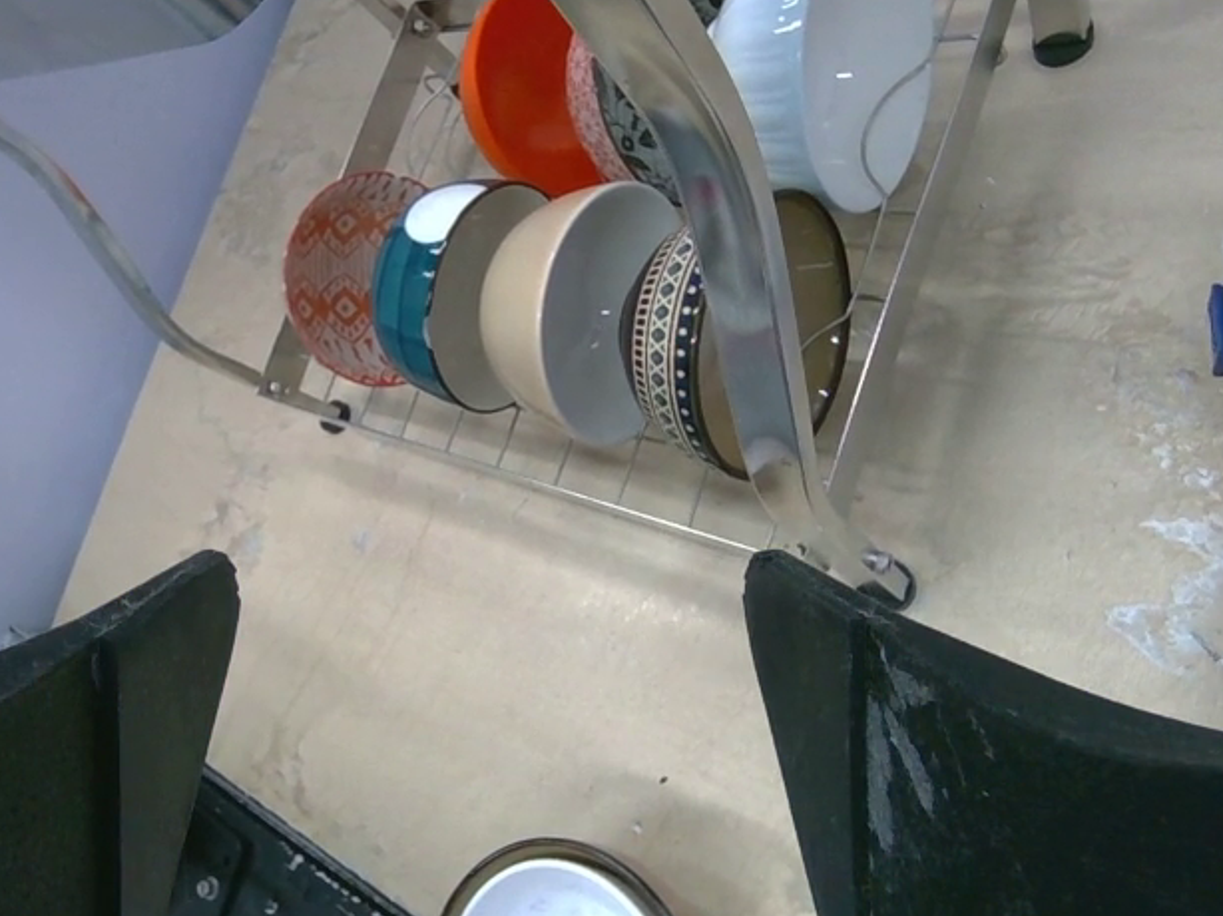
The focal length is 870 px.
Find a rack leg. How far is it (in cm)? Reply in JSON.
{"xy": [1056, 36], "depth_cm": 37.9}
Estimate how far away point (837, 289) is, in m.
0.359
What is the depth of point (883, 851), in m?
0.098
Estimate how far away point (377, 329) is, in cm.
41.5
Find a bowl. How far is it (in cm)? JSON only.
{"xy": [568, 259], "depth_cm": 34.3}
